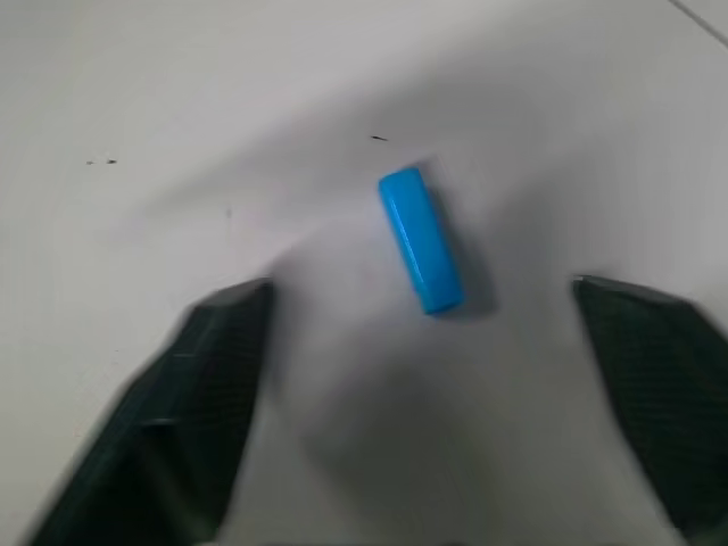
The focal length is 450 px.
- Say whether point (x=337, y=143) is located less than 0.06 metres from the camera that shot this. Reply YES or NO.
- NO
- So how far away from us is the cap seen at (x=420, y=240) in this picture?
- 0.10 metres
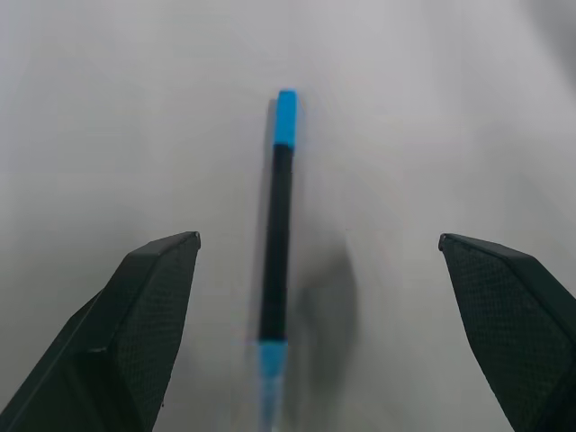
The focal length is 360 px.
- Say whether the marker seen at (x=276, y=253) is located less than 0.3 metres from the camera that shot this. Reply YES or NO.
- YES
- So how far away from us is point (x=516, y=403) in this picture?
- 0.07 metres
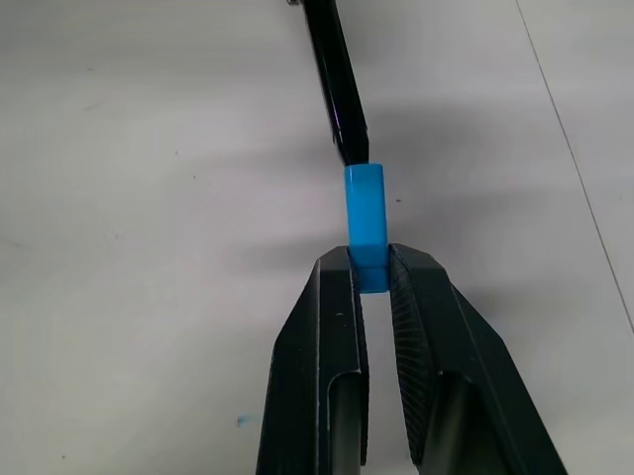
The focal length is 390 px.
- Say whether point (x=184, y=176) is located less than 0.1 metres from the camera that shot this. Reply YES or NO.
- NO
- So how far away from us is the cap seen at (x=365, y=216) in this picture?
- 0.10 metres
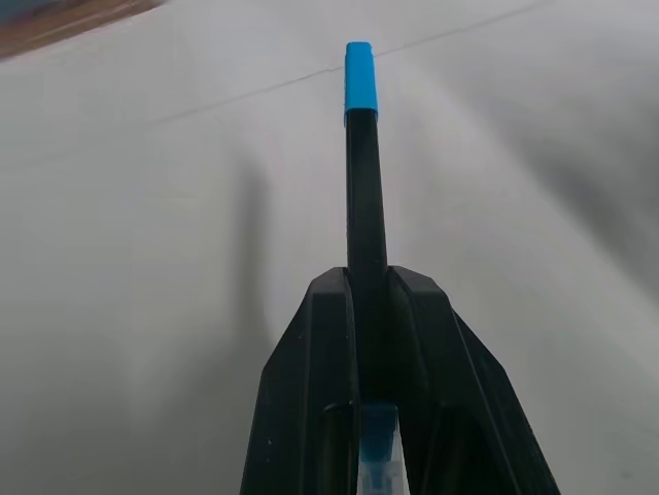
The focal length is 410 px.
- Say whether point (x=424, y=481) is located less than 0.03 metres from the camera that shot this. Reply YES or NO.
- NO
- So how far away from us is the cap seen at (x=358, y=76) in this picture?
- 0.12 metres
